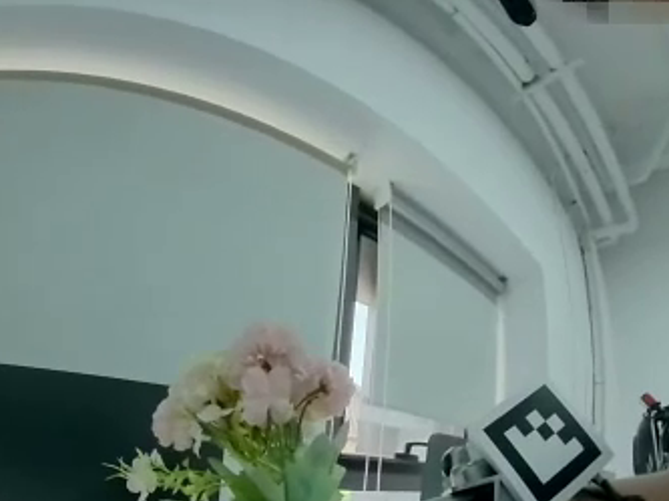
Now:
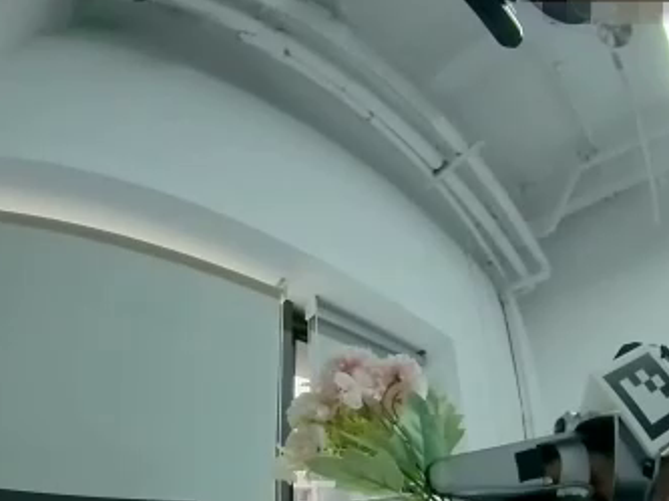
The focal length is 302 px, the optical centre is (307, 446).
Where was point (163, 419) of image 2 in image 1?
[185, 295]
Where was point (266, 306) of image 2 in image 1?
[332, 182]
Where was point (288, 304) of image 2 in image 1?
[354, 188]
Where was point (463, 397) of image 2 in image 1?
[548, 337]
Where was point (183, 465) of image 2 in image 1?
hidden
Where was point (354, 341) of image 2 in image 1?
[431, 247]
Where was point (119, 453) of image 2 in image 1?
[120, 335]
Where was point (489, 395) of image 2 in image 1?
[570, 343]
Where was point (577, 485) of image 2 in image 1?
moved
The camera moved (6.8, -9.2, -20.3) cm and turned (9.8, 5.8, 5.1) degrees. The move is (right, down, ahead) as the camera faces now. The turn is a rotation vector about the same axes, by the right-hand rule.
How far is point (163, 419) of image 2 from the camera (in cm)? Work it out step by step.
Match in image 1: (185, 295)
Lens distortion: too large to triangulate
Depth by eye ~ 68.1 cm
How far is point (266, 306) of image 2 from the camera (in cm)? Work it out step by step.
Match in image 1: (332, 182)
Lens distortion: too large to triangulate
Depth by eye ~ 90.2 cm
